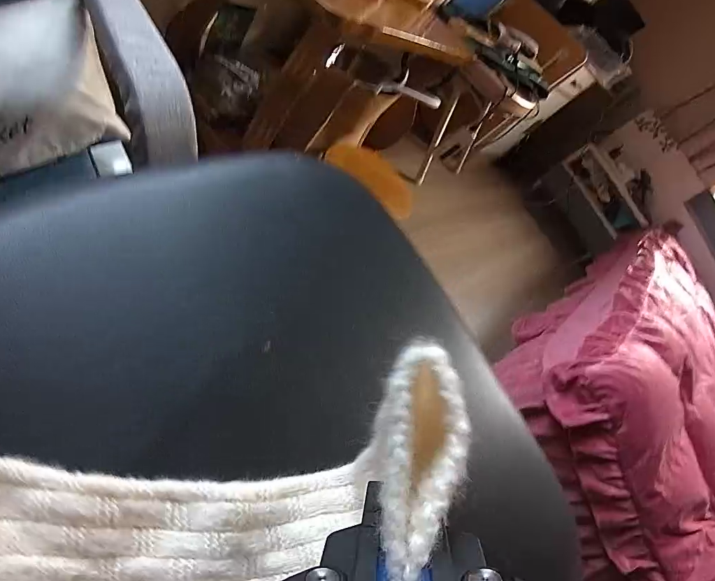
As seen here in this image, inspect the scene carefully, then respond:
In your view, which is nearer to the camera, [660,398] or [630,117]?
[660,398]

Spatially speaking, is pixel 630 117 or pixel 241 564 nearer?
pixel 241 564

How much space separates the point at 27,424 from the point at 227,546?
5.23 inches

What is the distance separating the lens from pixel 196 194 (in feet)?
1.051

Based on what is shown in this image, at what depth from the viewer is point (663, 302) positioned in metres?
1.007

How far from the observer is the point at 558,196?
6.931 ft

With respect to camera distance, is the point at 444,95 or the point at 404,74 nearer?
the point at 404,74

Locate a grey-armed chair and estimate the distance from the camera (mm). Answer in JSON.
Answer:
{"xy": [141, 56], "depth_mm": 378}

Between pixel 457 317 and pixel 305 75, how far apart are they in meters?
0.628

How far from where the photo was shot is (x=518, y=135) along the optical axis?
6.067 ft

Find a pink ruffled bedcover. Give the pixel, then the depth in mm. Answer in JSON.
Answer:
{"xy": [658, 441], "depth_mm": 607}

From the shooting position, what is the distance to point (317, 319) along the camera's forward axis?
321mm

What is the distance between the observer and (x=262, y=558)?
0.203 metres

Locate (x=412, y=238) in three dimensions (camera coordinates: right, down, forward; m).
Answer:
(0.171, -0.168, 1.371)

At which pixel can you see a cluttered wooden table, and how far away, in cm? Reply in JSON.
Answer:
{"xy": [386, 15], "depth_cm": 76.9}

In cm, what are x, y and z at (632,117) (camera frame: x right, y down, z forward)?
(144.1, -104.3, 189.2)

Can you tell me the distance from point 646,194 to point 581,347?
5.872 feet

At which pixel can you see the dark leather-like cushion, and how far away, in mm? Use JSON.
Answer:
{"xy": [134, 308], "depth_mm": 249}

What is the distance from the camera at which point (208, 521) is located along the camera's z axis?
7.79 inches

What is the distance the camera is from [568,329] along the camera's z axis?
921 millimetres

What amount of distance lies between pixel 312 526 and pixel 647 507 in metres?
0.698
